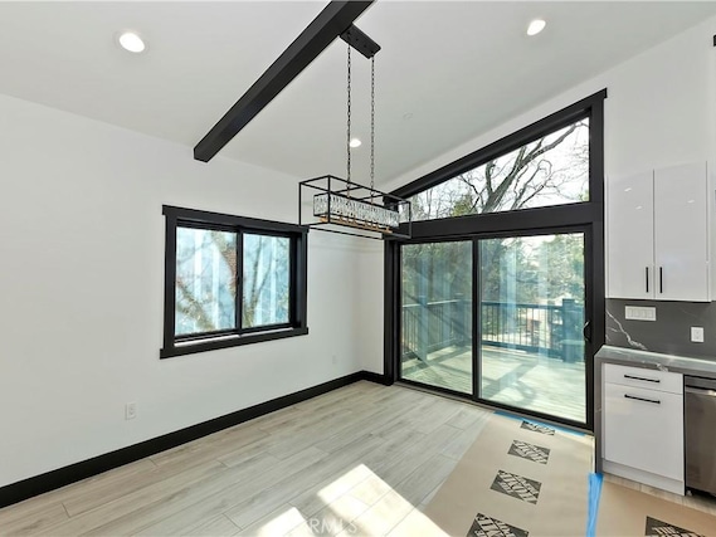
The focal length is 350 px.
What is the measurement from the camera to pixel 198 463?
296 centimetres

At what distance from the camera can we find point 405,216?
136 inches

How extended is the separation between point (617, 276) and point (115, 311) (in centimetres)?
432

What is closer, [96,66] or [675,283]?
[96,66]

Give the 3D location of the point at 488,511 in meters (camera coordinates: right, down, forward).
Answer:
(0.87, 1.62, 2.35)

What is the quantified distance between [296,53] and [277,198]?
2015mm

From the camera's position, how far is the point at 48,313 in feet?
8.47

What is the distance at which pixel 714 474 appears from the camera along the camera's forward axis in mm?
2406

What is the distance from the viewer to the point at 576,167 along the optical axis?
363 cm

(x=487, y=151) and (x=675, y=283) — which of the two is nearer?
(x=675, y=283)

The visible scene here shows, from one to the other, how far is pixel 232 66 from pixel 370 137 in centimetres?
164

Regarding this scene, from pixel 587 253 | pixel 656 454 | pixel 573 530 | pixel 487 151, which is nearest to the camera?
pixel 573 530

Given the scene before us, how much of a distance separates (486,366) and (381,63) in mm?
3424

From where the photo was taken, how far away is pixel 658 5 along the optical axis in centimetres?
266

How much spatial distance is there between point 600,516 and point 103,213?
4.19 m

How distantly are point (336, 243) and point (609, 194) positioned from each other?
10.3 ft

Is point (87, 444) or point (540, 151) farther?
point (540, 151)

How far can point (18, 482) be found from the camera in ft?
8.05

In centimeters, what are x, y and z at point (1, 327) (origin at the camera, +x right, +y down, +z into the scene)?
(-238, 39, 240)

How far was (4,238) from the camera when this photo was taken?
7.93 ft

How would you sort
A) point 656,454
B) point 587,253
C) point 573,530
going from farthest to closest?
point 587,253 > point 656,454 > point 573,530

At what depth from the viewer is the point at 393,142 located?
12.9ft

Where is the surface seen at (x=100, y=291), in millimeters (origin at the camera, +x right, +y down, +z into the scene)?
(-2032, 178, 2824)
